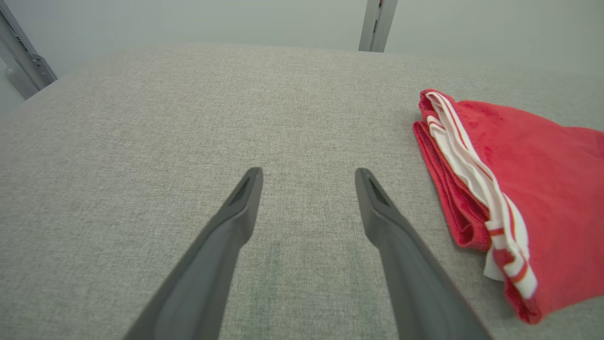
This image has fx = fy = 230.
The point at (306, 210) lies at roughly 157 millimeters from the camera.
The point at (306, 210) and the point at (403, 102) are 171 millimeters apart.
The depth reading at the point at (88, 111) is 224 millimeters.
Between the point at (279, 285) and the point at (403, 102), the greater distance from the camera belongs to the point at (403, 102).
